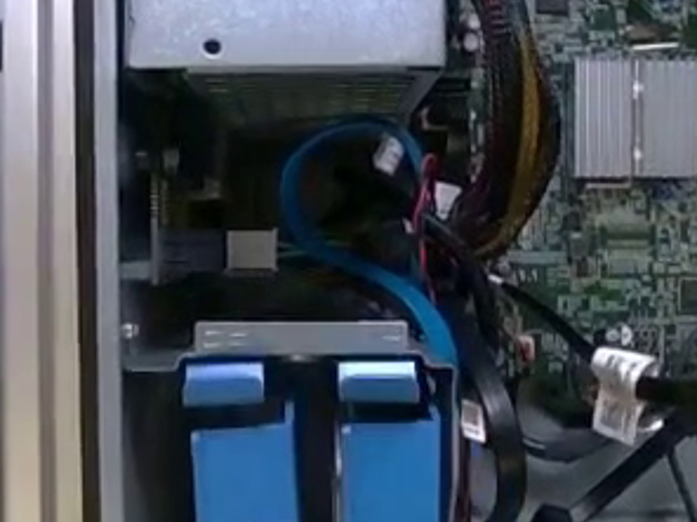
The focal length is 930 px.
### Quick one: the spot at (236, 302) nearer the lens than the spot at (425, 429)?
No.

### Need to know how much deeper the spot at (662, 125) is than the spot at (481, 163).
About 0.055 meters further away.

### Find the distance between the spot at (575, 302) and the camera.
0.330 meters, roughly.

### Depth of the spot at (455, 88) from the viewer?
The spot at (455, 88) sits about 0.320 meters away.

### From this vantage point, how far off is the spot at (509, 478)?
I'd estimate 0.229 meters.

